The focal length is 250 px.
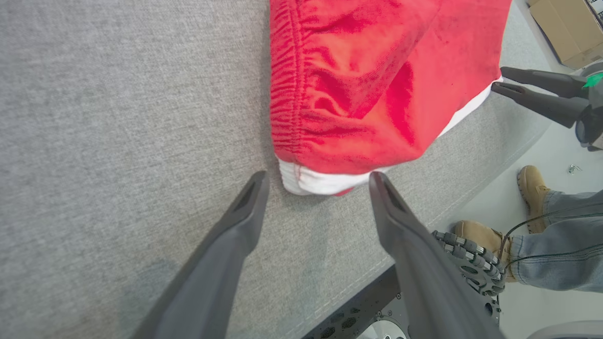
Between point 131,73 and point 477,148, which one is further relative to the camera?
point 477,148

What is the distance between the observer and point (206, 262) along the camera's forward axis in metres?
0.067

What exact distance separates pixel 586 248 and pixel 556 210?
0.841ft

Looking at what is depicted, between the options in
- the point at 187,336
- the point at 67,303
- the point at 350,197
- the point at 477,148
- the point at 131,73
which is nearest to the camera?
the point at 187,336

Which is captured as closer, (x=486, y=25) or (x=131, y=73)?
(x=131, y=73)

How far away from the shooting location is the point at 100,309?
9.5 cm

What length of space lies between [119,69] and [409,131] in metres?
0.147

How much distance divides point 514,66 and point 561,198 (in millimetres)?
706

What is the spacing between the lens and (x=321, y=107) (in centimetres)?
10.6

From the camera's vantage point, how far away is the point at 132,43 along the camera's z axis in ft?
0.373

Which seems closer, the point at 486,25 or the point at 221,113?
the point at 221,113

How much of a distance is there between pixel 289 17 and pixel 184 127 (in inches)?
2.74

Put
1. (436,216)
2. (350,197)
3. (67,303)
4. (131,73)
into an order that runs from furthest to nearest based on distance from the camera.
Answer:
(436,216), (350,197), (131,73), (67,303)

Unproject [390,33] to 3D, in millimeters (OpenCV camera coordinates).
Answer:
(41, -62, 110)

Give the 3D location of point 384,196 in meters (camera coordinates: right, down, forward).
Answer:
(0.029, 0.010, 0.087)

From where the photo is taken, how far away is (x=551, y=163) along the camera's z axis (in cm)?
104.0

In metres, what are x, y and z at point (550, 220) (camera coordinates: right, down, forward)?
(0.742, 0.153, 0.686)

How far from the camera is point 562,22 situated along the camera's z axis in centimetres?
170.0

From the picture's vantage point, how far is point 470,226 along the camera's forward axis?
637 mm

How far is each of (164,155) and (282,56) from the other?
0.069 metres

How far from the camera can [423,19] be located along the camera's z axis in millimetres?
121

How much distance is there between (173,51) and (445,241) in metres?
0.482

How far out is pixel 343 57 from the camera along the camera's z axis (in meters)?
0.105
